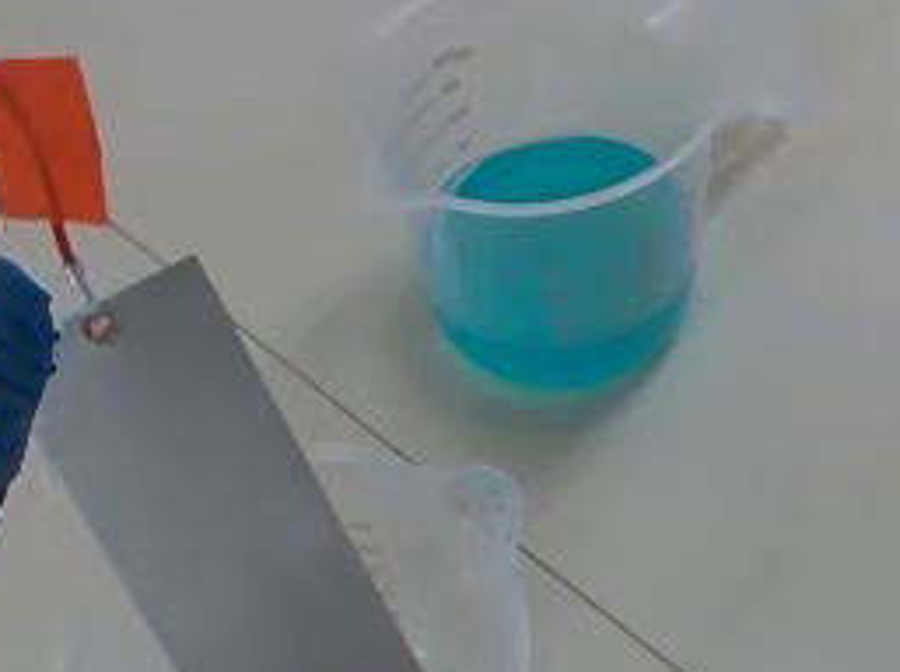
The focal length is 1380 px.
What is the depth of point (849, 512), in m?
0.35
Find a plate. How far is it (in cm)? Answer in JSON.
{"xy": [250, 596], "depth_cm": 28.6}
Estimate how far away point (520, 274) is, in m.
0.34
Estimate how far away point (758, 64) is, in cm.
43.7
